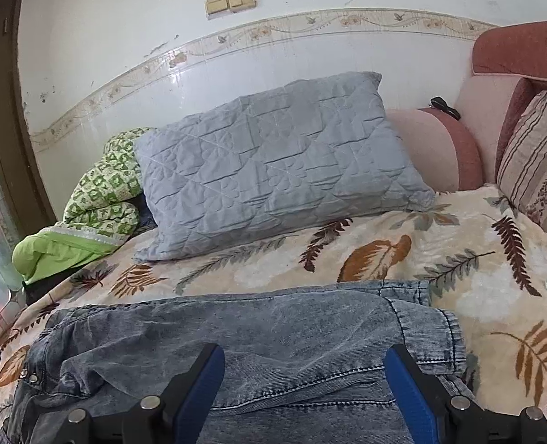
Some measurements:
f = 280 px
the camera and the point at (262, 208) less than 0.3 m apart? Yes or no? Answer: No
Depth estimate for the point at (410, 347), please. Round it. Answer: 21 cm.
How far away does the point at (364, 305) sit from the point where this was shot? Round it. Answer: I'd estimate 28 cm.
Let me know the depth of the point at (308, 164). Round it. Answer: Roughly 55 cm.
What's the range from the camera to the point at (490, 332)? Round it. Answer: Roughly 23 cm from the viewpoint.
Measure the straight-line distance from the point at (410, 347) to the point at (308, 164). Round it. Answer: Looks like 41 cm.
